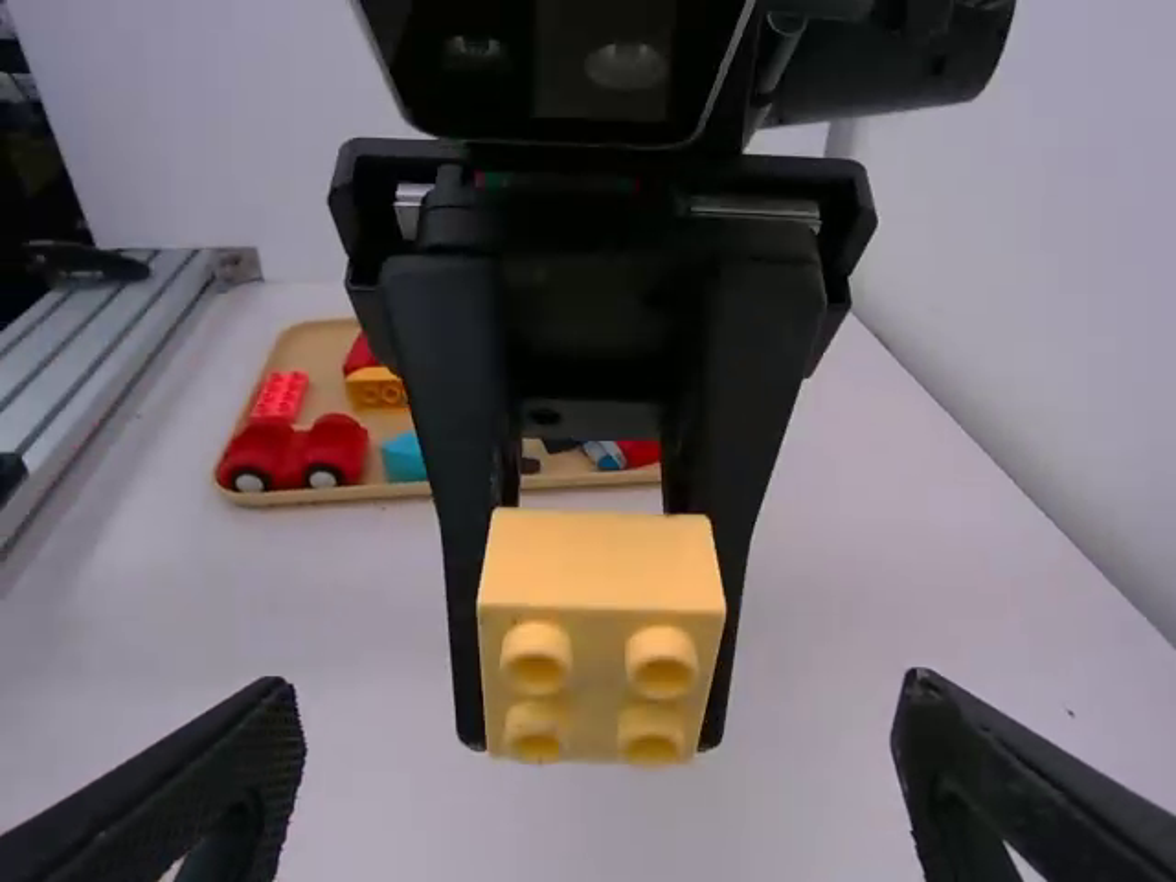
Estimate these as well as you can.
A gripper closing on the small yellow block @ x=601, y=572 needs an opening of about 3.1 centimetres.
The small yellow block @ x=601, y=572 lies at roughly 9.7 centimetres from the camera.
